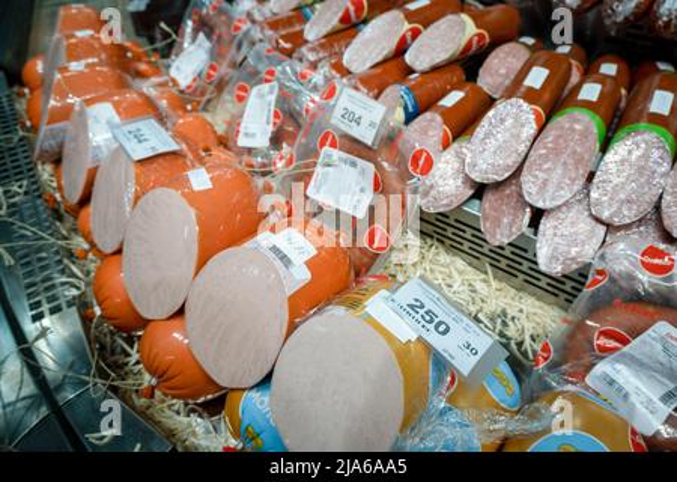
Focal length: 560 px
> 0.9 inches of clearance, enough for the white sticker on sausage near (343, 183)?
Nope.
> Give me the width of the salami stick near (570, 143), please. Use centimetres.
5.5
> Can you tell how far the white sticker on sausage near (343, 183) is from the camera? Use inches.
21.2
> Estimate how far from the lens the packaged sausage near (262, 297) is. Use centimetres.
44.8
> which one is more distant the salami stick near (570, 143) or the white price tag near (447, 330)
salami stick
